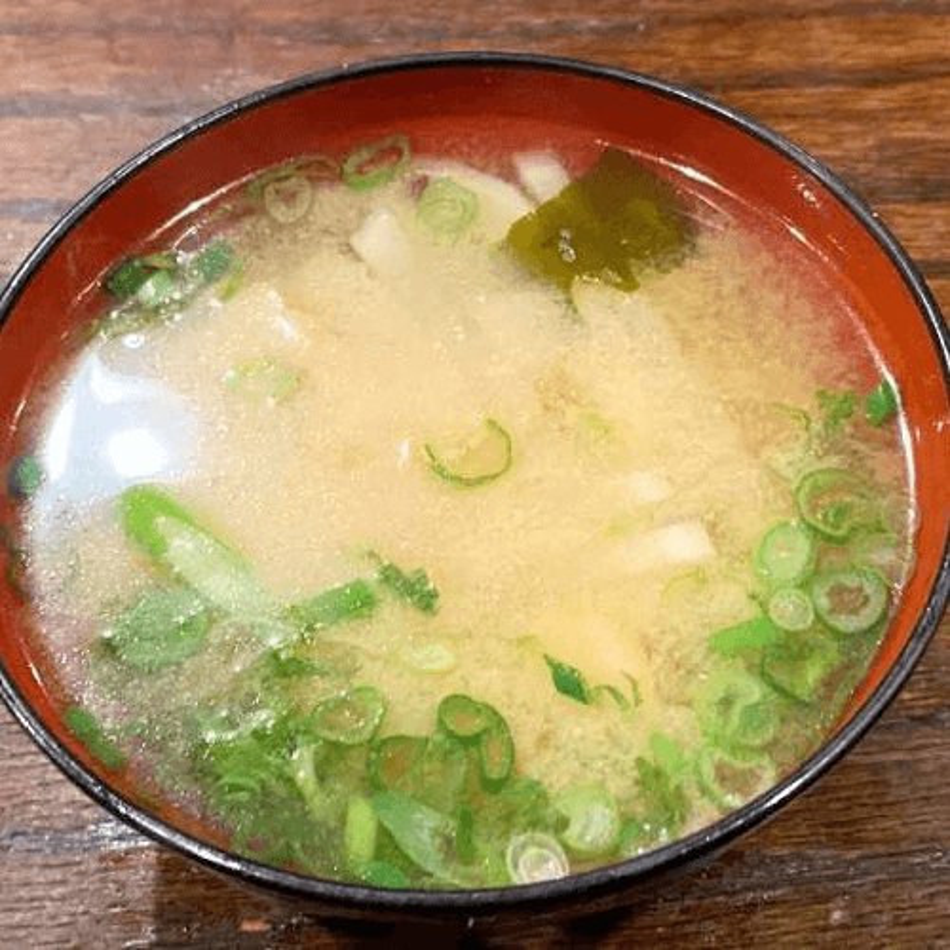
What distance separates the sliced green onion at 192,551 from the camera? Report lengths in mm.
223 millimetres
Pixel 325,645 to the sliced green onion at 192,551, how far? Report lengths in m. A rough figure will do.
0.02 metres
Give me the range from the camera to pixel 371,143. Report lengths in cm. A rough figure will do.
25 centimetres
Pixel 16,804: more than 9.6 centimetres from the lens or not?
yes
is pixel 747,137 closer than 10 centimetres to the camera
no
